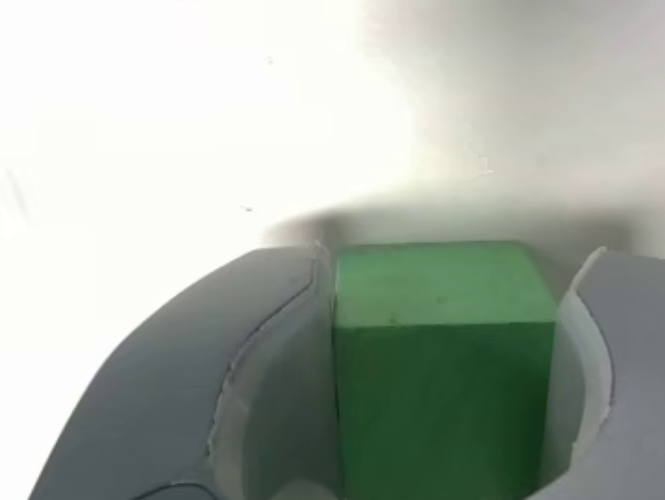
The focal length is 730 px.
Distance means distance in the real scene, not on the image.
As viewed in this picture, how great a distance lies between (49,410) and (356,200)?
0.10m

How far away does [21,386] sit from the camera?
17.9 centimetres

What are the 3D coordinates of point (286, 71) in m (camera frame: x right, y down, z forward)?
(-0.009, -0.036, 0.149)

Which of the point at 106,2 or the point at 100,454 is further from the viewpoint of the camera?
the point at 106,2

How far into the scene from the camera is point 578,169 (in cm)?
15.3

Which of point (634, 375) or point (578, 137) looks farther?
point (578, 137)

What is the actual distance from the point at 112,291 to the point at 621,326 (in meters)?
0.12

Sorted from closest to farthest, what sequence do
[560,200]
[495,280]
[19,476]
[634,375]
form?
1. [634,375]
2. [495,280]
3. [560,200]
4. [19,476]

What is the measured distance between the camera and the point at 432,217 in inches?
6.24

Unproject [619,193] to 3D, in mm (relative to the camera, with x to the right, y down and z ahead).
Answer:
(61, -12, 155)

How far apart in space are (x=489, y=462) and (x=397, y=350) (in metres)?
0.03

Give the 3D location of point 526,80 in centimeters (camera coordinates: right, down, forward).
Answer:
(3.9, -3.3, 14.8)

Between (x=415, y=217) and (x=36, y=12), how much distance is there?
0.288 feet

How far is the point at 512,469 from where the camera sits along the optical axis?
124mm

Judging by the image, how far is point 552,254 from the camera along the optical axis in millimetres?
160

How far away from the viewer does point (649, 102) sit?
14.8 cm

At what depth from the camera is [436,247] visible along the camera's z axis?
0.496 ft

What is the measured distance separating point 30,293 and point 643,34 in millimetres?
143

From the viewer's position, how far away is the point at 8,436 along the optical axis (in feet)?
0.60

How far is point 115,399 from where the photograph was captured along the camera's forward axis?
87mm

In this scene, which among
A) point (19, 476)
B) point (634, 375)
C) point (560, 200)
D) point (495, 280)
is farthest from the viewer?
point (19, 476)
